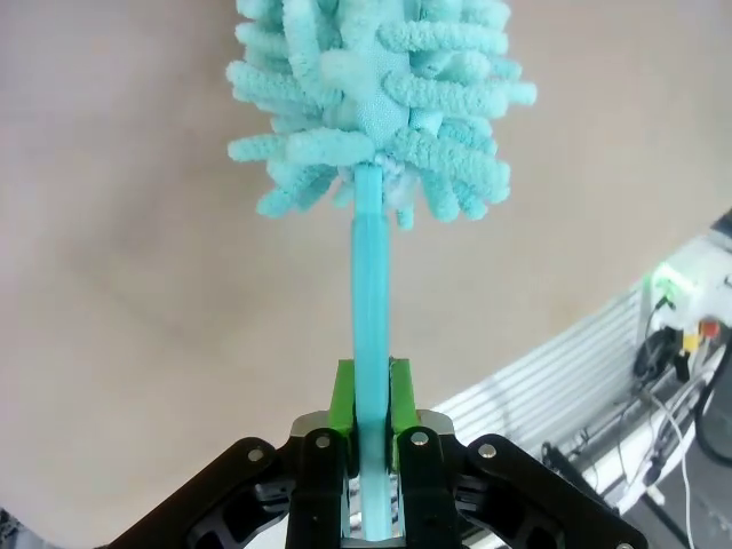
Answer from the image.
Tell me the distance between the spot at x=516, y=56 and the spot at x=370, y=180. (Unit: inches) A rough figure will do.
About 8 inches apart.

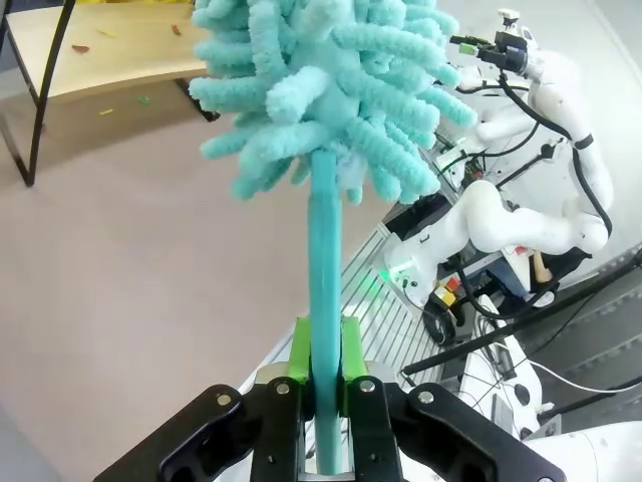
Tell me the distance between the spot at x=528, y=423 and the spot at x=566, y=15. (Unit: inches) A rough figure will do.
About 133 inches apart.

